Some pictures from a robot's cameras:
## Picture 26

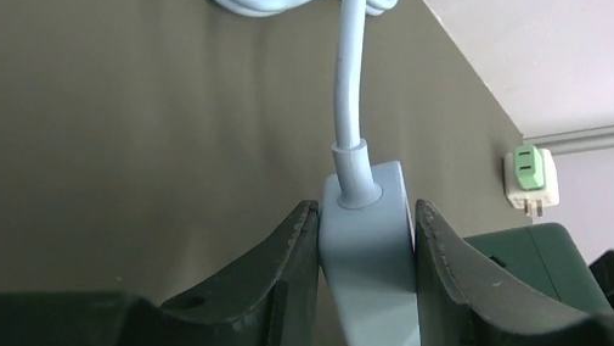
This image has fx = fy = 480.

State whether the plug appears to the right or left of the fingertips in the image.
right
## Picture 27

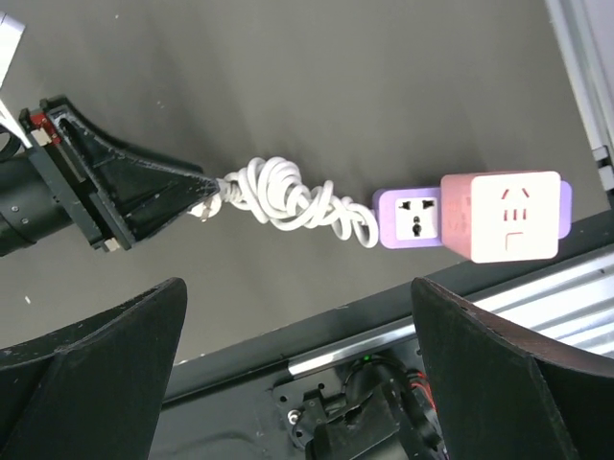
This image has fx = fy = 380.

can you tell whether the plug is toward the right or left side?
right
